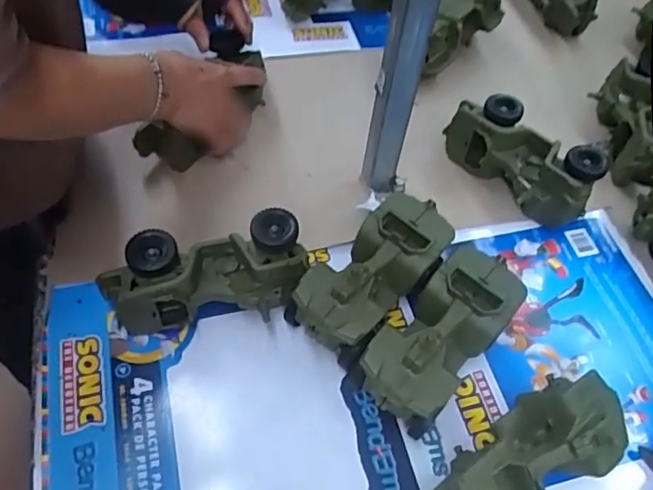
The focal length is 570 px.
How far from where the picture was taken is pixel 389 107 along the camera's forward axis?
0.572 metres

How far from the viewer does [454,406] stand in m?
0.535

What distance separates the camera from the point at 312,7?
819 mm

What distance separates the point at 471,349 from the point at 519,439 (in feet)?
0.281

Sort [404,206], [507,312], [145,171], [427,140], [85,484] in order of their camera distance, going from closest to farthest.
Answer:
1. [85,484]
2. [507,312]
3. [404,206]
4. [145,171]
5. [427,140]

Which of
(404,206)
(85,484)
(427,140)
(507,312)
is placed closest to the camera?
(85,484)

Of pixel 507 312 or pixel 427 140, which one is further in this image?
pixel 427 140

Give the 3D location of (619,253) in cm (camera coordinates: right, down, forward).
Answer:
(33.5, 1.0, 65.7)

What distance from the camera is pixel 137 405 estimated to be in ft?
1.680

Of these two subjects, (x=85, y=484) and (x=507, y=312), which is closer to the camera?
(x=85, y=484)

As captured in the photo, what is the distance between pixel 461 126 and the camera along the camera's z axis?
0.669 meters

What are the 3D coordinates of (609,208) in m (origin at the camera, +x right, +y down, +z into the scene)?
(0.337, -0.044, 0.685)

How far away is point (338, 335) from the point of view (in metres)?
0.496

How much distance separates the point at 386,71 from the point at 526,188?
20.7cm

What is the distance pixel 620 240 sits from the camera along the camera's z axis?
655 millimetres

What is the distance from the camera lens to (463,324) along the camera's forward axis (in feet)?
1.702

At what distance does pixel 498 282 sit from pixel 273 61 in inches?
17.39

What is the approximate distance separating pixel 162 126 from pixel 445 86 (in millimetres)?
394

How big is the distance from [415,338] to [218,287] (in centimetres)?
18.5

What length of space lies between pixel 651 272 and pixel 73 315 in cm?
60.5

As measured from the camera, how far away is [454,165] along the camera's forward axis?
0.703 meters

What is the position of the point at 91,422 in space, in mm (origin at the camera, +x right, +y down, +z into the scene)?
(-205, 154, 501)

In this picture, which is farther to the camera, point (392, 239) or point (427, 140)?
point (427, 140)
